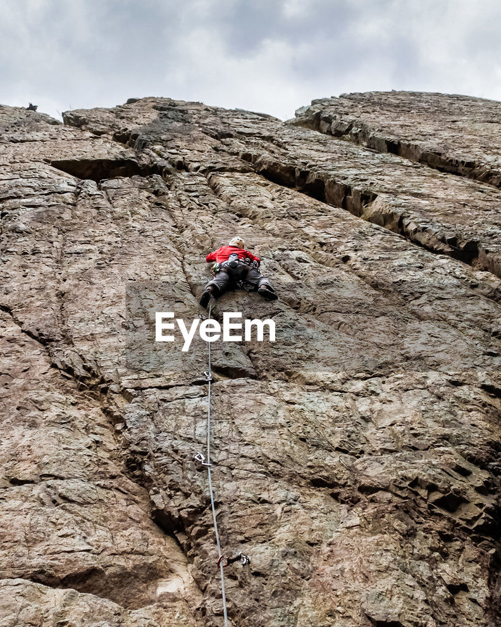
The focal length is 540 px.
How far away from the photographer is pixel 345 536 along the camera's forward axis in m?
3.75

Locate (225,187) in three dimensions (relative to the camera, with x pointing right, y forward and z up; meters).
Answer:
(-0.45, 9.58, 2.24)

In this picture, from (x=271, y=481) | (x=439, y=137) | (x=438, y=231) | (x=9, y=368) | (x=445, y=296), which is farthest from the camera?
(x=439, y=137)

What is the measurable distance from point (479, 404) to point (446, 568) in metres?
1.71

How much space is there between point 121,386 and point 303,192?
6.10 metres

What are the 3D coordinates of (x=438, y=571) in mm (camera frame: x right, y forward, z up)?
(1258, 3627, -1734)

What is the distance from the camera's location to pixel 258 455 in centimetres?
439

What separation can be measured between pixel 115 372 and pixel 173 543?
6.14 ft

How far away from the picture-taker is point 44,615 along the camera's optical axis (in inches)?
124

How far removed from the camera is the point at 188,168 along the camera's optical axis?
10314 millimetres

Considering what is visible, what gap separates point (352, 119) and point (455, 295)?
747 centimetres

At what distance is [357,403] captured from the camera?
502 cm

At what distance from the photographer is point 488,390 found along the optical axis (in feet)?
16.8

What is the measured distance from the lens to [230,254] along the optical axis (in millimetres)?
6880

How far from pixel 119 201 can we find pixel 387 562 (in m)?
7.11

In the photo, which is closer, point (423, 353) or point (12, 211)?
point (423, 353)

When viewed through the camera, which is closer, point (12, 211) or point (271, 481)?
point (271, 481)

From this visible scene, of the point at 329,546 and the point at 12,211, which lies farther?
the point at 12,211

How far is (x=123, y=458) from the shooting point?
4.40 m

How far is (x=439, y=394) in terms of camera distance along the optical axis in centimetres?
504

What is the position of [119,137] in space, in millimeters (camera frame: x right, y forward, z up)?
(-2835, 11552, 3797)

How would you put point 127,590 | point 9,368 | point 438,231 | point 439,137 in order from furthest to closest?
point 439,137 > point 438,231 > point 9,368 > point 127,590

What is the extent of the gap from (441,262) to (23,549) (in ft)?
19.3
